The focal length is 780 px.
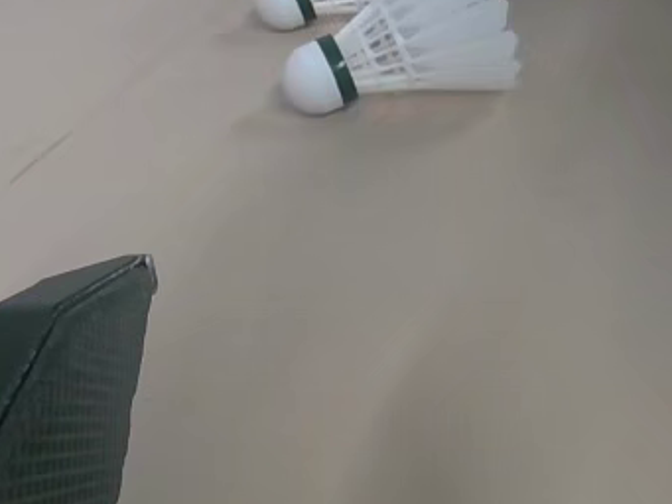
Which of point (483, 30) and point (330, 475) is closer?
point (330, 475)

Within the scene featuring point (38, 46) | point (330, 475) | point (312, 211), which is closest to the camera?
point (330, 475)

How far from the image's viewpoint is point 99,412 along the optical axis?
0.263ft

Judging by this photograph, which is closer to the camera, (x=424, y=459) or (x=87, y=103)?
(x=424, y=459)

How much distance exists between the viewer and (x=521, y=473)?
16.7 cm

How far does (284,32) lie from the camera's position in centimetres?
34.7

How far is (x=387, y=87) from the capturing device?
0.285 metres

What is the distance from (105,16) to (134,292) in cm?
31.1

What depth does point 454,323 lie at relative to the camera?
204 millimetres

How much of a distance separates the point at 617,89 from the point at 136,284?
9.68 inches

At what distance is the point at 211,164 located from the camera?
268mm

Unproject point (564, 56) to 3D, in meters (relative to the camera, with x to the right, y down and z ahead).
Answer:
(0.093, -0.080, 0.315)

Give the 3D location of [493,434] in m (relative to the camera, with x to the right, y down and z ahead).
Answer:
(0.036, 0.041, 0.176)

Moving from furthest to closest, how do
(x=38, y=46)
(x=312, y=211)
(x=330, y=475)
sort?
(x=38, y=46) → (x=312, y=211) → (x=330, y=475)

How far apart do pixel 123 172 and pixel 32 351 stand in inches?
8.11

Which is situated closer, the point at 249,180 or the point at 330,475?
the point at 330,475

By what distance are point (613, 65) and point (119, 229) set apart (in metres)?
0.200

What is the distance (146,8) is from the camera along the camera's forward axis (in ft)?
1.230

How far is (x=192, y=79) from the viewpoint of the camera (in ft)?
1.037

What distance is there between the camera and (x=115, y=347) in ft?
0.284

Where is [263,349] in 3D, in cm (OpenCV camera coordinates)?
(-1.8, 2.4, 19.9)
